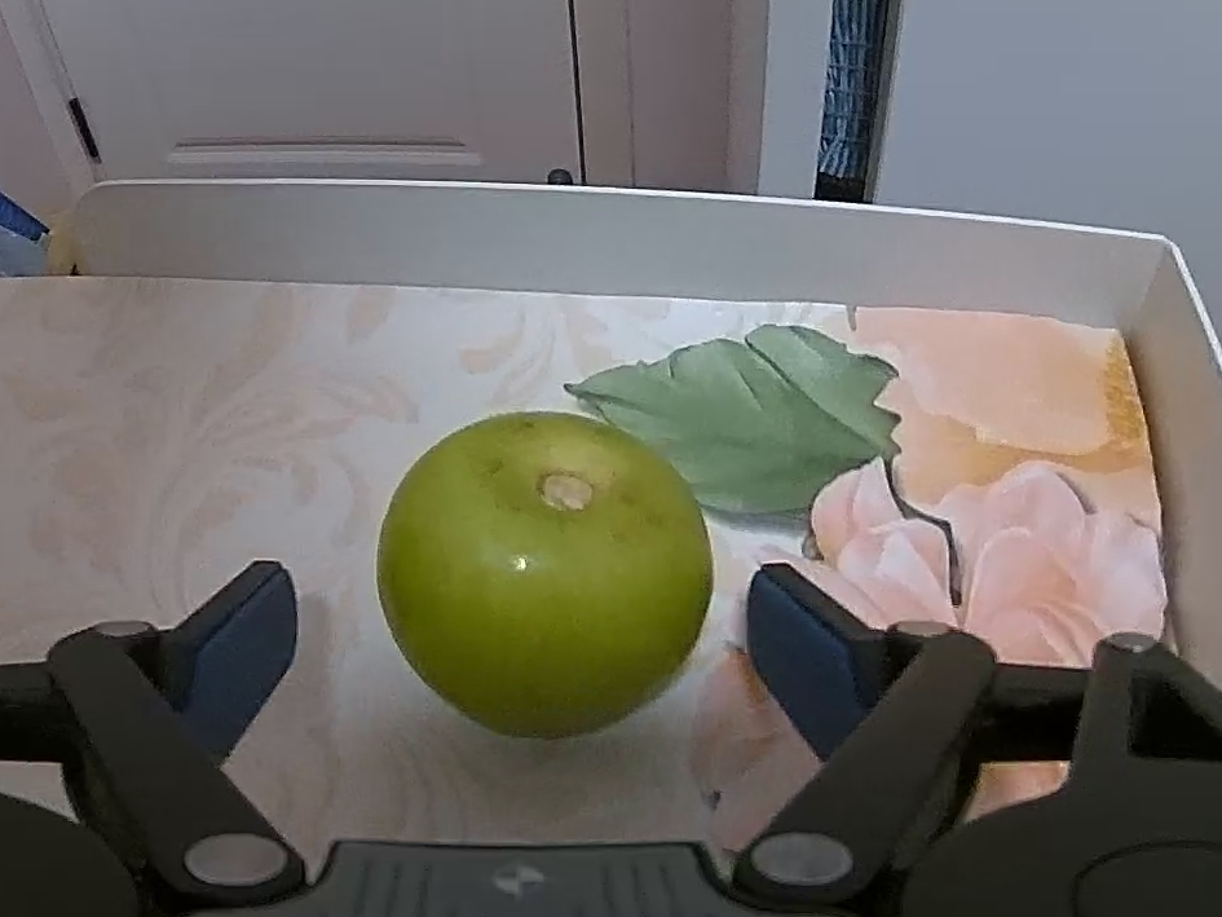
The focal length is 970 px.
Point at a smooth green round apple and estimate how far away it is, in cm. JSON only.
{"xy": [541, 551], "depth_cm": 13.7}
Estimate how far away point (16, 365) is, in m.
0.242
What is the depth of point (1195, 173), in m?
0.245
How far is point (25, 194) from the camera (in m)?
1.345
